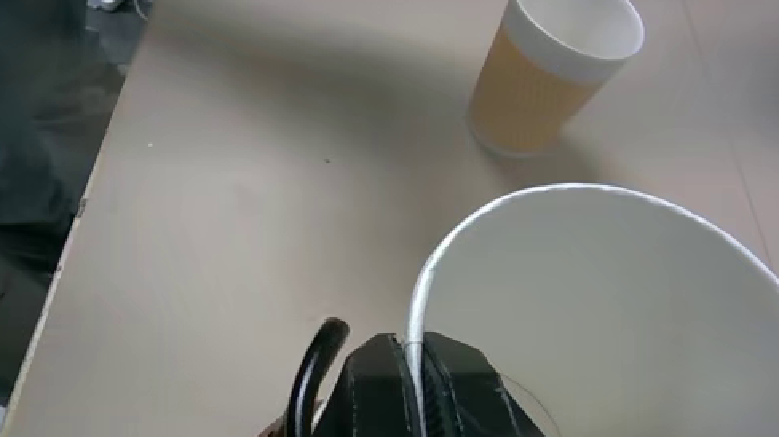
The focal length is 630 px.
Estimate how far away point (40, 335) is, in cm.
24.9
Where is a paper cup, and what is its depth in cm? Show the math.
Position in the image: (570, 27)
Edges: (492, 43), (601, 84)
Apparent span = sqrt((601 - 492)**2 + (84 - 43)**2) = 116 px
Physical span ~ 6.1 cm
Depth = focal length * physical span / apparent span = 630 * 6.1 / 116 = 33.1 cm
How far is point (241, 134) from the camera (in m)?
0.327
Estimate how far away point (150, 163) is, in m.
0.303
